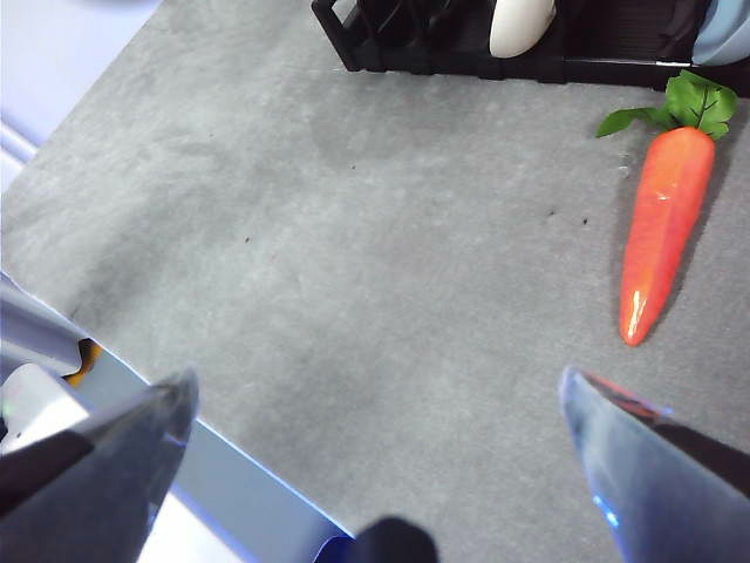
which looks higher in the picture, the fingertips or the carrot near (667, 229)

The carrot near (667, 229).

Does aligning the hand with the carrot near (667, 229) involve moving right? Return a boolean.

True

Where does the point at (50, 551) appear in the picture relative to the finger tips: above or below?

Below.

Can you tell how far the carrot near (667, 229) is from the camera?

0.314 metres.

